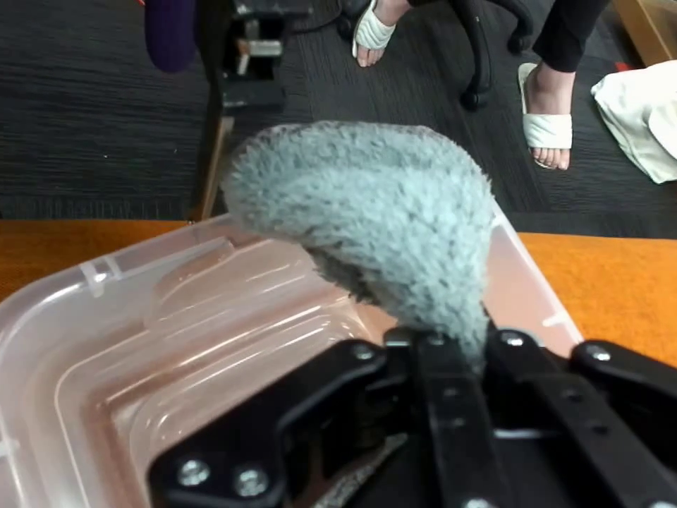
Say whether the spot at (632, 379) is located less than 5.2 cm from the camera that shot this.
No.
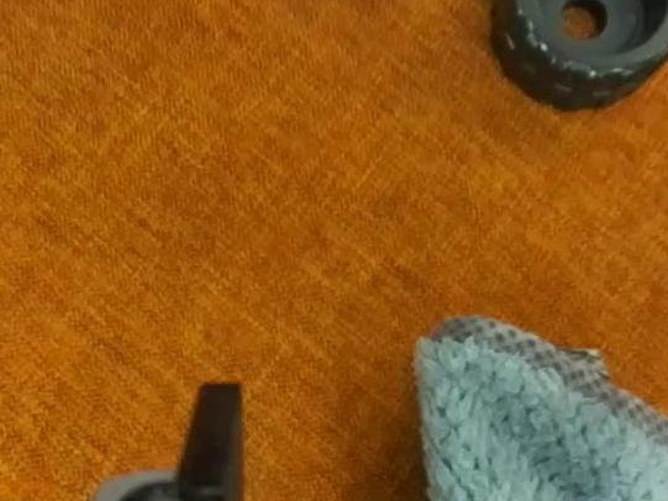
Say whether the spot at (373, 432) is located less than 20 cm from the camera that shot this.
No.
